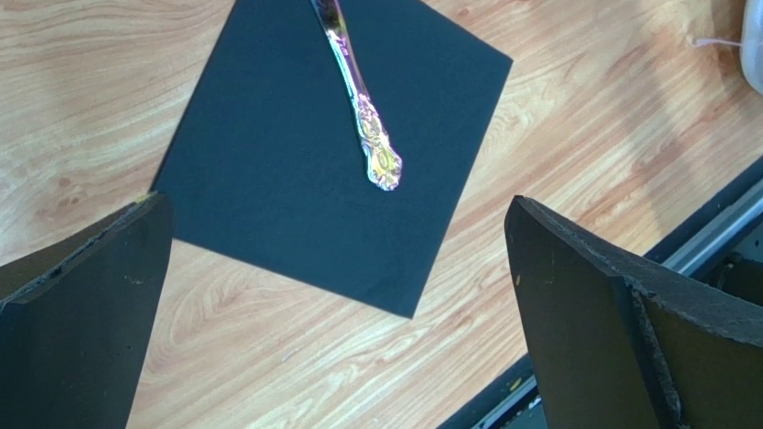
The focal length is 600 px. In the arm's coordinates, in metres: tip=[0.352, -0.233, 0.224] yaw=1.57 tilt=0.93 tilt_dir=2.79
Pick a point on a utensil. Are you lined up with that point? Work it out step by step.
Utensil: at (384, 164)
Spot straight below the gripper: (187, 160)
Gap right in the picture ≈ 0.128 m
Gap up in the picture ≈ -0.005 m
Picture right, in the arm's axes = (cos(yaw), sin(yaw)) = (cos(1.57), sin(1.57)) = (0.001, 1.000)
Picture up, in the arm's axes = (-sin(yaw), cos(yaw)) = (-1.000, 0.001)
Move = gap right · picture right + gap up · picture up = 0.128 · (0.001, 1.000) + (-0.005) · (-1.000, 0.001) = (0.005, 0.128) m
Target = tip + move = (0.352, -0.233) + (0.005, 0.128) = (0.357, -0.105) m
Distance to move = √(0.005² + 0.128²) = 0.128 m
Lined up (within 0.02 m)? 0.128 ≥ 0.02, so no
